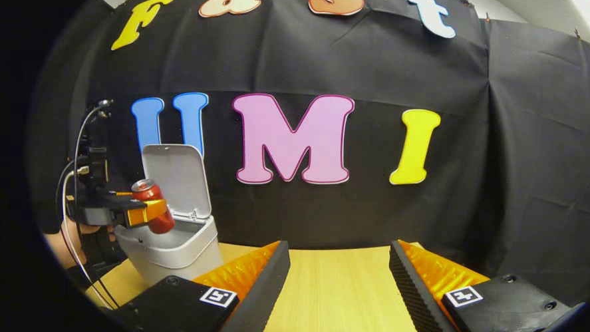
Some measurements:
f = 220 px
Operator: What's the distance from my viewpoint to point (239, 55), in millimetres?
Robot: Around 600 millimetres
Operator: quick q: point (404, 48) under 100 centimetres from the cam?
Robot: Yes
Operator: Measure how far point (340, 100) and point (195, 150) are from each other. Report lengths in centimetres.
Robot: Around 45.3 centimetres
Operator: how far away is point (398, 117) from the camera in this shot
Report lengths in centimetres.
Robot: Around 64.6 centimetres
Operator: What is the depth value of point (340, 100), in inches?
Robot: Around 24.7 inches
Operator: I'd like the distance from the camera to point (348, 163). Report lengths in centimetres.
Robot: Around 68.7 centimetres
